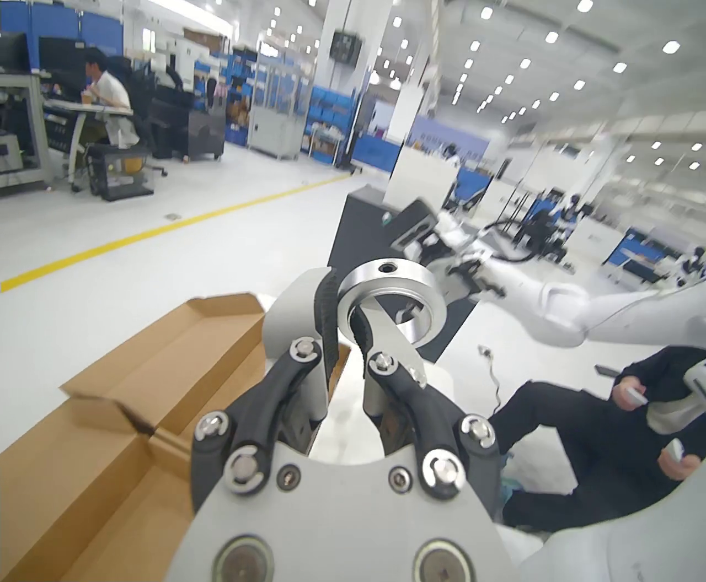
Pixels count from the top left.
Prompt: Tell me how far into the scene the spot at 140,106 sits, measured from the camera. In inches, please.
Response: 105.4 in

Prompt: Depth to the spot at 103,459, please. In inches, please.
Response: 12.4 in

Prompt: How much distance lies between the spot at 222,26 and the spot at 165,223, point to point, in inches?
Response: 231.6 in

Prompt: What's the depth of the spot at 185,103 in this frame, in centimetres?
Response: 358.3 cm

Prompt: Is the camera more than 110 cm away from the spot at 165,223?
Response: yes

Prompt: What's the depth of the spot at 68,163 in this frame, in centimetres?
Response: 225.5 cm

